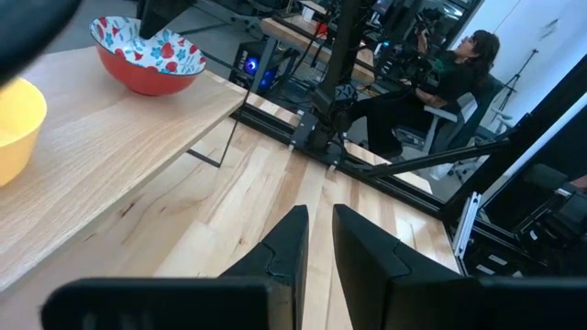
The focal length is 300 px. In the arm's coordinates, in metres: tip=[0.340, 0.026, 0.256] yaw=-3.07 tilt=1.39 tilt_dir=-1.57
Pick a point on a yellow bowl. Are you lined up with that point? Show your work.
Yellow bowl: pixel (23, 105)
Spot straight below the gripper: below the image
Error right in the image ≈ -0.191 m
Error up in the image ≈ 0.116 m
Image right, in the arm's axes = (cos(yaw), sin(yaw)) = (cos(-3.07), sin(-3.07)) = (-0.997, -0.072)
Image up, in the arm's axes = (-sin(yaw), cos(yaw)) = (0.072, -0.997)
Move = error right × image right + error up × image up = -0.191 × (-0.997, -0.072) + 0.116 × (0.072, -0.997) = (0.199, -0.102) m
Target = tip + move = (0.340, 0.026) + (0.199, -0.102) = (0.539, -0.076) m
Length of the move = √(0.199² + (-0.102)²) = 0.224 m
Lined up (within 0.02 m)? 0.224 ≥ 0.02, so no
